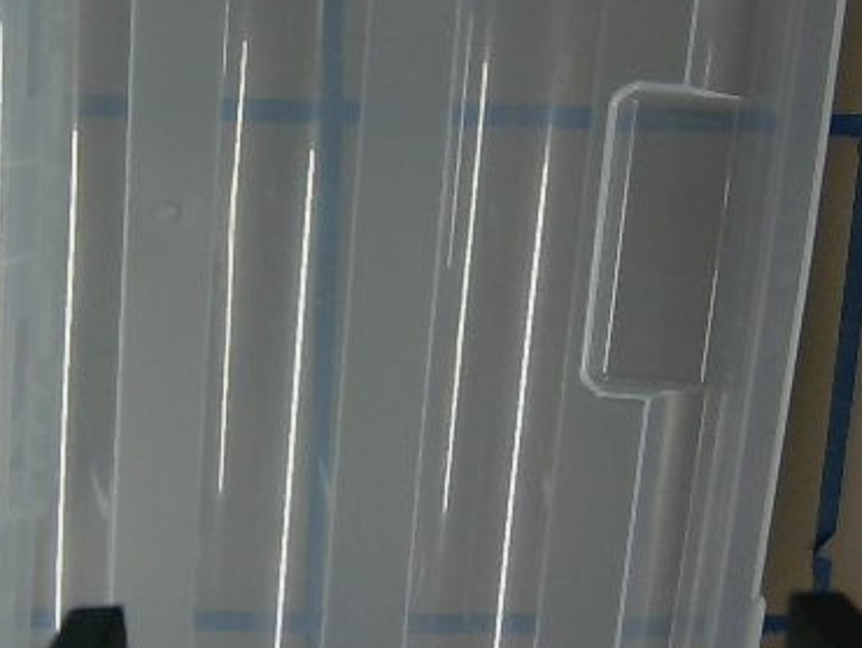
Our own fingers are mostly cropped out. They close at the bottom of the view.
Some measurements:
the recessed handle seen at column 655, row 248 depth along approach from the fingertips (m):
0.328
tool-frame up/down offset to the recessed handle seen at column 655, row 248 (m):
up by 0.015
